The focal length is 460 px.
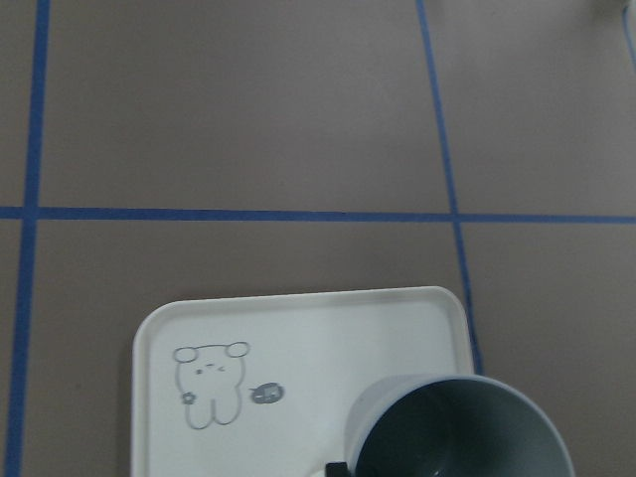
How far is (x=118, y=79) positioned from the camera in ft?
1.333

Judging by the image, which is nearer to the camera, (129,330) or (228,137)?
(129,330)

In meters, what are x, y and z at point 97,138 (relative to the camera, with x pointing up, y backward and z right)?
(0.086, -0.387, -0.185)

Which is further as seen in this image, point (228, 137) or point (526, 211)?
point (526, 211)

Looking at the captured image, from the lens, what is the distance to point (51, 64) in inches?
15.29

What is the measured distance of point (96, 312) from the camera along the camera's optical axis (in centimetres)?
35.4

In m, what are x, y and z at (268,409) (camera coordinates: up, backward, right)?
(-0.140, -0.383, -0.041)

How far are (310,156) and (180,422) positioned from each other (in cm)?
26.6

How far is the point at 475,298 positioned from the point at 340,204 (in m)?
0.178

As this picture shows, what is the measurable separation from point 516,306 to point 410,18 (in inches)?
14.21

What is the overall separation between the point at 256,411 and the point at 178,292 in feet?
0.384

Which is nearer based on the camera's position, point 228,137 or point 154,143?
point 154,143

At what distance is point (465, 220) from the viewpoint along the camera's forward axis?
0.512 m

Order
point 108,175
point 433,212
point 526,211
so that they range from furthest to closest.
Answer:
point 526,211, point 433,212, point 108,175

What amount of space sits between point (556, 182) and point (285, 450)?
1.497 feet

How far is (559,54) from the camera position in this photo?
648mm

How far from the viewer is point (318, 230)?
17.40 inches

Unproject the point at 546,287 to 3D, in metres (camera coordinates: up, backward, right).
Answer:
(-0.053, -0.531, 0.261)

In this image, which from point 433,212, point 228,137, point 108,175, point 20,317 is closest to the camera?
point 20,317

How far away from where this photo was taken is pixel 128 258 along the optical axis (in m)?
0.373

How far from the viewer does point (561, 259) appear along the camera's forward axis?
0.551 meters

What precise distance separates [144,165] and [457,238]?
324 millimetres

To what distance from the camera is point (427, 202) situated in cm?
49.8
